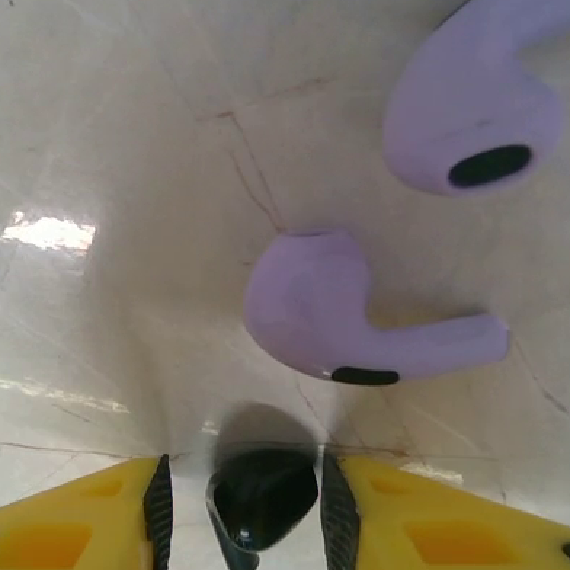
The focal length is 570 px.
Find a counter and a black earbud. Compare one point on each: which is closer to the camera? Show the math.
Counter: at (39, 67), depth ≈ 6.3 cm
Black earbud: at (265, 486), depth ≈ 8.8 cm
Depths: 6.3 < 8.8
Closer to the camera: counter
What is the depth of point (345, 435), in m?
0.088
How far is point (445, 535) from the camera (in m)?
0.069
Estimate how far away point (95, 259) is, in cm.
7.6
